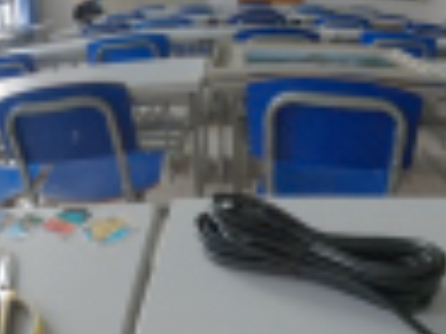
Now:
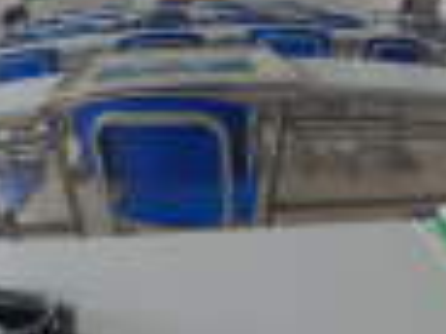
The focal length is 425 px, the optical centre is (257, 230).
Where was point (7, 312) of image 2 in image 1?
[367, 250]
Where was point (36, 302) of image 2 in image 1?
[401, 240]
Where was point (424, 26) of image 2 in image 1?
out of view
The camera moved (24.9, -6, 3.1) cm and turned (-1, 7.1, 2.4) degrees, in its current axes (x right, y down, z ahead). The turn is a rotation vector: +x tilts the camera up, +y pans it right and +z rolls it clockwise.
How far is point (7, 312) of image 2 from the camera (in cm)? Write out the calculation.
In image 1: (367, 250)
Lens distortion: too large to triangulate
Estimated depth ≈ 29.8 cm
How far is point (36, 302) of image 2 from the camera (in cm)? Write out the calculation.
In image 1: (401, 240)
Lens distortion: too large to triangulate
Estimated depth ≈ 30.2 cm
